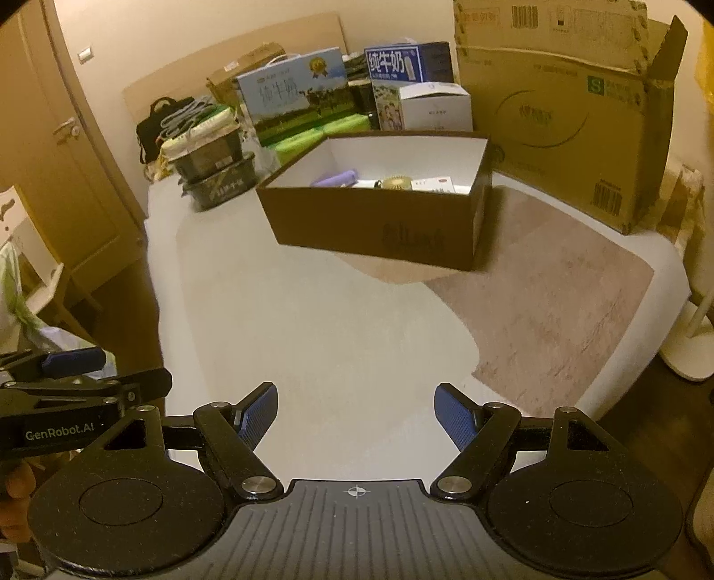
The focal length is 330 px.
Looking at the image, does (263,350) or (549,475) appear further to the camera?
(263,350)

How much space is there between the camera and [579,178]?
447 millimetres

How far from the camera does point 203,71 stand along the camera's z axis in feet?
4.287

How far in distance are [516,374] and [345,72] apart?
0.803m

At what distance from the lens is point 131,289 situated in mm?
1533

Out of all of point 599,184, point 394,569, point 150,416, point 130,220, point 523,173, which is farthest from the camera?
point 130,220

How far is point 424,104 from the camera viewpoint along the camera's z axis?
0.514m

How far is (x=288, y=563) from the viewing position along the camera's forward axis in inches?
1.49

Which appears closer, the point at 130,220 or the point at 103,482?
the point at 103,482

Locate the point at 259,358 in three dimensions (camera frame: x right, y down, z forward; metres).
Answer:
(-0.122, 0.063, 0.411)

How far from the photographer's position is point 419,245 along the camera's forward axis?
1.458ft

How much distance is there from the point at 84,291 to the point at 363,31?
6.797 ft

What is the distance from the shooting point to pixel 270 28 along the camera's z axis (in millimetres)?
1327

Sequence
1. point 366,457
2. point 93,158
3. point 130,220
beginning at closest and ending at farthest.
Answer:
point 366,457 < point 93,158 < point 130,220

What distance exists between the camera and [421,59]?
21.48 inches

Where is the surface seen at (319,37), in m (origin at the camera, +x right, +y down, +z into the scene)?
(-0.217, -1.618, 1.494)

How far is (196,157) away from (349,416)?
2.311ft

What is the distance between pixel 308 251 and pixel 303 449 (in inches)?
13.02

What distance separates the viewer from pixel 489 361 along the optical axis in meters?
0.342

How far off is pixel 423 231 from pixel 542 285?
177 millimetres

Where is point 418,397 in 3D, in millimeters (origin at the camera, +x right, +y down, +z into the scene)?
(64, 91, 333)

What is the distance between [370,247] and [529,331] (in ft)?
0.839
